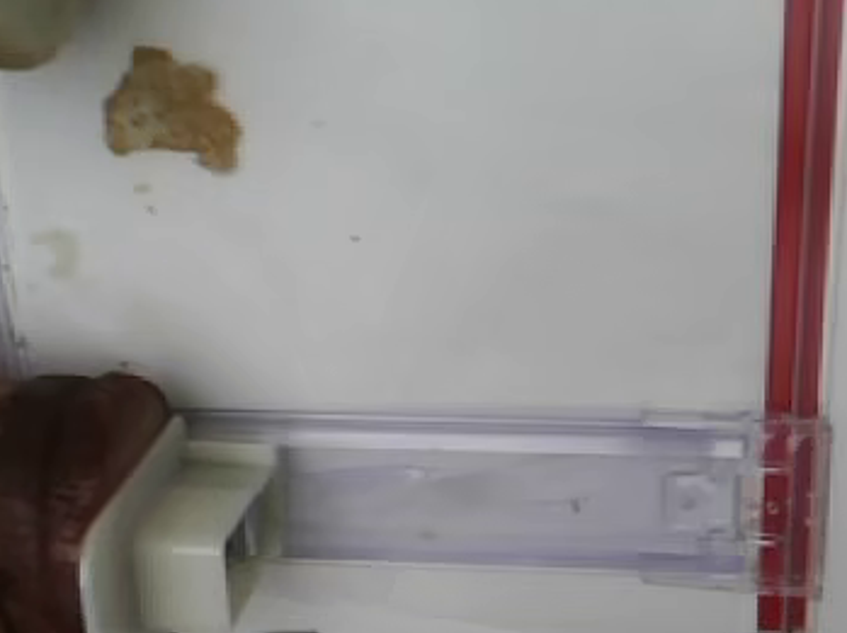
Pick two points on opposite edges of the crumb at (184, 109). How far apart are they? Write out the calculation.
Physical size: about 2.3 cm
Edges: (113, 97), (233, 118)
Size in the image = sqrt((233 - 113)^2 + (118 - 97)^2) = 122 px
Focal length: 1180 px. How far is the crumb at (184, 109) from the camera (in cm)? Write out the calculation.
Distance = focal length * physical size / size in the image = 1180 * 2.3 / 122 = 22.2 cm
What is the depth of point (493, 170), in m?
0.222
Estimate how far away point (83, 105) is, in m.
0.226
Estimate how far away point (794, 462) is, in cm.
23.6
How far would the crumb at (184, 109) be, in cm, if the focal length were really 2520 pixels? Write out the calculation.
Distance = focal length * physical size / size in the image = 2520 * 2.3 / 122 = 47.5 cm
